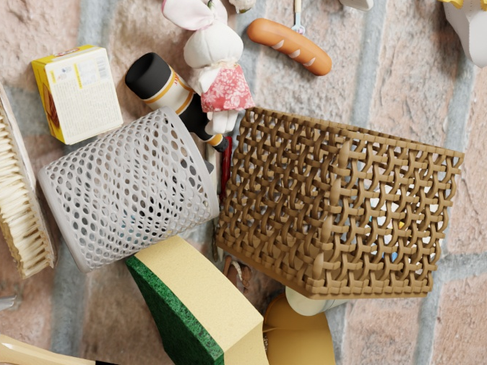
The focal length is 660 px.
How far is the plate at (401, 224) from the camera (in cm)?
120.5
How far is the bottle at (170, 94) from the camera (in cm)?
92.2
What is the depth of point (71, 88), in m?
0.811
